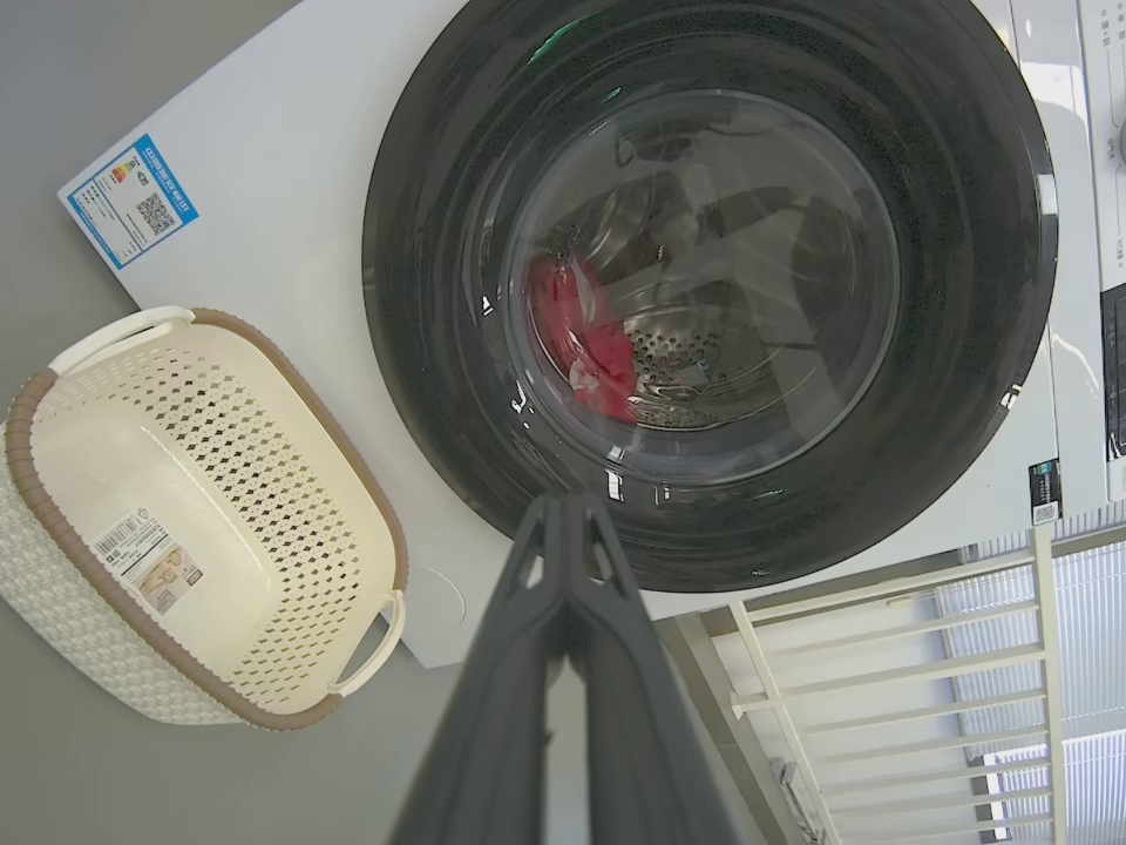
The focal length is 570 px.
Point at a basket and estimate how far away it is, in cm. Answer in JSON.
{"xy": [177, 529], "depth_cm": 45.7}
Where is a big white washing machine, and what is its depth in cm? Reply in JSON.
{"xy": [746, 265], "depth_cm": 43.4}
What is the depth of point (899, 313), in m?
0.39
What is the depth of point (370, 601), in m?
0.48
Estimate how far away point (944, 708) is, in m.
1.34
